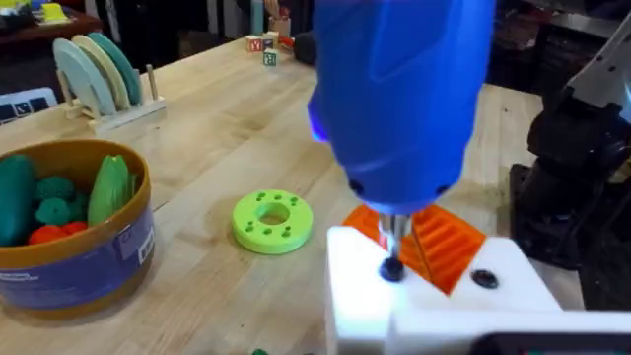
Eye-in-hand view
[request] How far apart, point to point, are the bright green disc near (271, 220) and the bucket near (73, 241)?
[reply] 20.1 centimeters
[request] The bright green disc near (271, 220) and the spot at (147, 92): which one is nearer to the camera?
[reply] the bright green disc near (271, 220)
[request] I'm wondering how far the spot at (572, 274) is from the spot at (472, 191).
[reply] 15.1 centimeters
